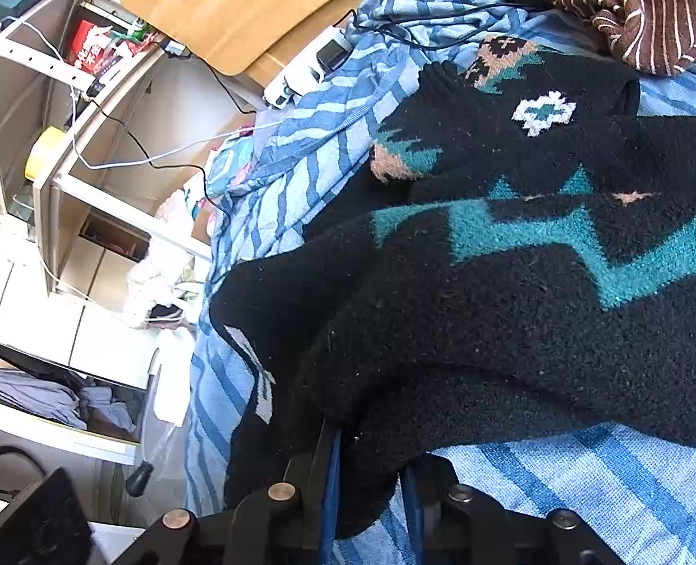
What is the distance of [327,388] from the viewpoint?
107mm

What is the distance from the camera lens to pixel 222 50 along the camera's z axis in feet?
1.642

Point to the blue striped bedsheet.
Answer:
[642,532]

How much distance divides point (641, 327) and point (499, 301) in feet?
0.142

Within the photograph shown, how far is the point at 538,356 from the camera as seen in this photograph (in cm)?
7.8

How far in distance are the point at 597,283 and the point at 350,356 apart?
0.249ft

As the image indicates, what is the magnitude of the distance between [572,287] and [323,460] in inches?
3.23

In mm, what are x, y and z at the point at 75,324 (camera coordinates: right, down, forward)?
(-1145, 130, 1113)

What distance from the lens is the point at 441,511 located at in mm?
64

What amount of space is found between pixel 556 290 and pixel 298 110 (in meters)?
0.430

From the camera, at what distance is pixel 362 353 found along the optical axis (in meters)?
0.101

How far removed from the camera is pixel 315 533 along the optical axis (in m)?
0.058

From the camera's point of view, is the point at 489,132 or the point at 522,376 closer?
the point at 522,376

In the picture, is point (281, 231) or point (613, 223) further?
point (281, 231)

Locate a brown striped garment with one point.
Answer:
(659,5)

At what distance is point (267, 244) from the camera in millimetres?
388

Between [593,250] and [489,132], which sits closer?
[593,250]

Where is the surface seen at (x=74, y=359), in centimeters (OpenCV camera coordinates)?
(-115.0, 26.9, 108.7)

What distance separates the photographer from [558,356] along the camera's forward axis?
76 millimetres

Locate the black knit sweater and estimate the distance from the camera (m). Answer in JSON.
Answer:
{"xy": [557, 303], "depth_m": 0.079}
